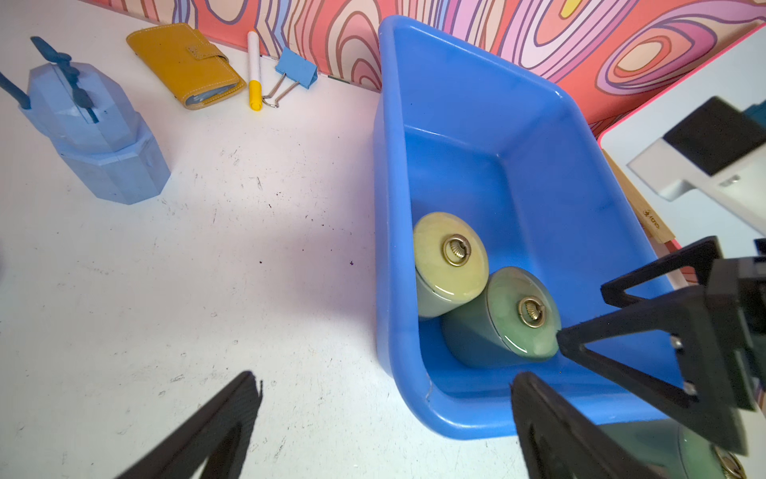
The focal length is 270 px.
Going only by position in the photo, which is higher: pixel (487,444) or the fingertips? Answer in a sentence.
In the photo, the fingertips appear higher than pixel (487,444).
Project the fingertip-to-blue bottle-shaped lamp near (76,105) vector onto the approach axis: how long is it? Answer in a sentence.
For the fingertips to be even with the blue bottle-shaped lamp near (76,105), the arm must advance 12.9 cm.
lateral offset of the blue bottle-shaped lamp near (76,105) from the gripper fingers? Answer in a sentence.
The lateral shift required before the jaws line up with the blue bottle-shaped lamp near (76,105) is 20.1 cm left.
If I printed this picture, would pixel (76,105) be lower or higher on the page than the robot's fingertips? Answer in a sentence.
Pixel (76,105) is higher in the picture.
